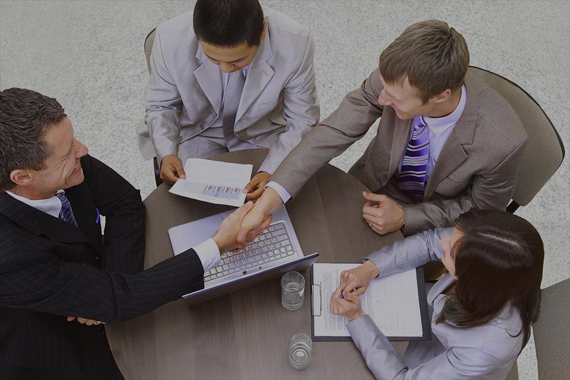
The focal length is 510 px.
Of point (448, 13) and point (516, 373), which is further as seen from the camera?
point (448, 13)

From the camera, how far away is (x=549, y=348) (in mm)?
1519

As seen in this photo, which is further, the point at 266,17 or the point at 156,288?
the point at 266,17

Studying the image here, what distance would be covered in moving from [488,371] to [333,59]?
2372mm

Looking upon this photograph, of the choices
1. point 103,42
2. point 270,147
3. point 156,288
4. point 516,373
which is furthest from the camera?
point 103,42

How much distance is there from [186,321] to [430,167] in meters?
1.05

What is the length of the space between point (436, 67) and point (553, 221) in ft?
5.47

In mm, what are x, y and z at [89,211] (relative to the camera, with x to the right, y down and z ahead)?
(-671, 72, 1741)

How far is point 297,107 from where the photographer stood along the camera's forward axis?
2.14 metres

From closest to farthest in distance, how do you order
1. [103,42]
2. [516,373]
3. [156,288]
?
[156,288]
[516,373]
[103,42]

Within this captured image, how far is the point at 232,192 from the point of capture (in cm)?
178

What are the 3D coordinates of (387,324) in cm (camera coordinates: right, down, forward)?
(31, 41, 155)

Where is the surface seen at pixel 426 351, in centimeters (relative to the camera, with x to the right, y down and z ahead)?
(46, 52, 164)

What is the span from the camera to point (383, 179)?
81.1 inches

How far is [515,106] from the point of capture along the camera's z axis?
1901 mm

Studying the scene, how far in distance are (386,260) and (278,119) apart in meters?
0.92

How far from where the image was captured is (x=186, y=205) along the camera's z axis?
5.96ft

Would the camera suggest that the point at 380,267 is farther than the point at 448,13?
No

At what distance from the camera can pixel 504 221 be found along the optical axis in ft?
4.42

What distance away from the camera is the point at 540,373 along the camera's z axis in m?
1.54

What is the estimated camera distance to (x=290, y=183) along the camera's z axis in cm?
178

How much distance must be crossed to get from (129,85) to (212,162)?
60.8 inches

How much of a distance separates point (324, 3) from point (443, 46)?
2.18 m
